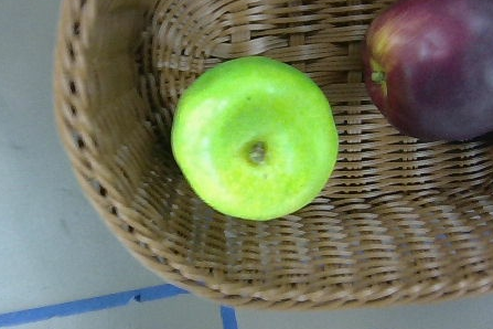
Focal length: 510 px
If this photo were mirrored horizontally, which would appear on the right, the green apple at (x=254, y=129) or the purple apple at (x=442, y=52)? the green apple
If the image were rotated 180 degrees, which side would the purple apple at (x=442, y=52) be on, left or right? left
